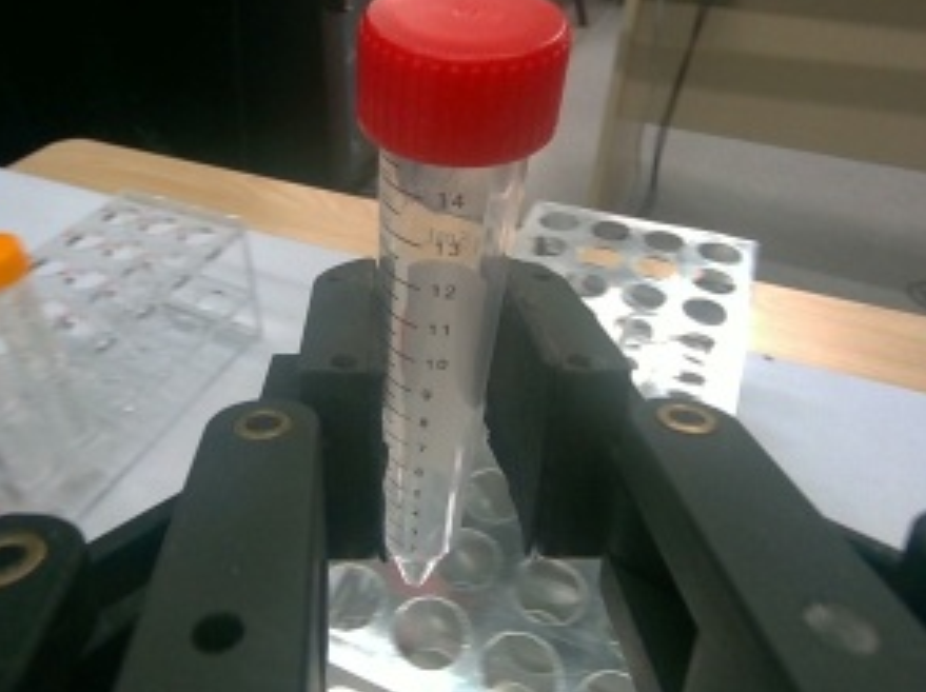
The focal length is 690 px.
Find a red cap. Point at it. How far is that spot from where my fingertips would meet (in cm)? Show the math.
Where the fingertips would meet: pixel (439, 365), depth ≈ 11.2 cm
Red cap: pixel (463, 39), depth ≈ 6.1 cm
Forward = object depth - fingertip depth = 6.1 - 11.2 = -5.1 cm
Right of the fingertips ≈ -0.2 cm
Down from the fingertips ≈ -3.2 cm
Total distance = sqrt(forward^2 + right^2 + down^2) = sqrt((-5.1)^2 + (-0.2)^2 + (-3.2)^2) = 6.0 cm
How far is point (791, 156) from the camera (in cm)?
208.2
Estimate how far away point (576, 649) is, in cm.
16.9
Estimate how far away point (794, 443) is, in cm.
31.3
